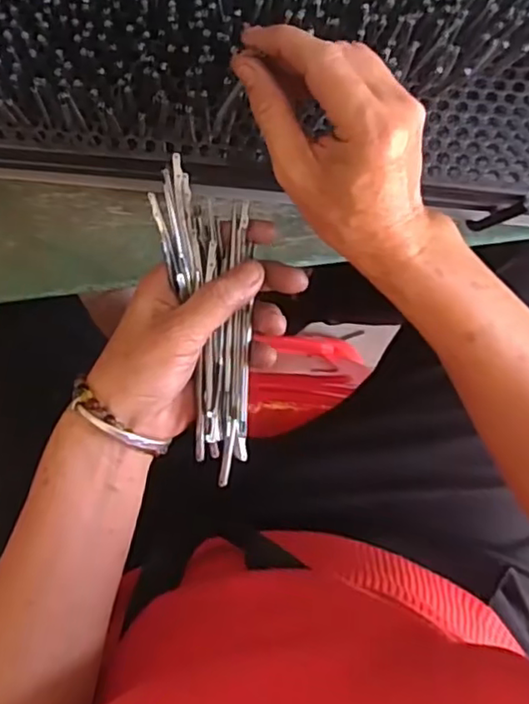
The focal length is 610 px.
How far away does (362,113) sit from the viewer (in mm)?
247

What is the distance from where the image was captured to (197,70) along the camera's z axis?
12.70 inches

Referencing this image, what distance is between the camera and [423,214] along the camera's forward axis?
0.989 ft

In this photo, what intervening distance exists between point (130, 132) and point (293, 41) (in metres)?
0.144

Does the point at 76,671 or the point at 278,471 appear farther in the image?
the point at 278,471

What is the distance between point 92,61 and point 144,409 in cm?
19.8

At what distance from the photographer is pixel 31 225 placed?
1.448 feet

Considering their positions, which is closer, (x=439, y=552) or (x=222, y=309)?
(x=222, y=309)

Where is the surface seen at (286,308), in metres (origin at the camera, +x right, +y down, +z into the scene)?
(0.030, -0.071, 0.905)

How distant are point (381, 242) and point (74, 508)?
206 mm

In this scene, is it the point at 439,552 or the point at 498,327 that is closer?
the point at 498,327

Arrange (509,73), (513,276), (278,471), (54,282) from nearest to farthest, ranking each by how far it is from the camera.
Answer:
(509,73) < (54,282) < (278,471) < (513,276)

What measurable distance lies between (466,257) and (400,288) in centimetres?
3.7

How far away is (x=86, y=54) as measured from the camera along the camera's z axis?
316 mm

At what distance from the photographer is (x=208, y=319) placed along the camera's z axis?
12.63 inches

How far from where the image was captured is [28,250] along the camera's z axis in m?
0.443

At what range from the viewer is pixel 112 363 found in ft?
1.054

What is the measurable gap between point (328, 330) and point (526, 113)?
717mm

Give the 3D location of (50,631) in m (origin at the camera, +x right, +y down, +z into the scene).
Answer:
(-0.108, 0.133, 0.328)

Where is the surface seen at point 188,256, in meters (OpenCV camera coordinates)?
(-0.043, -0.055, 0.336)

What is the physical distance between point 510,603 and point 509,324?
24.3cm

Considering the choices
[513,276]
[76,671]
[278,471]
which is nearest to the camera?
[76,671]

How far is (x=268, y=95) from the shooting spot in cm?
27.0
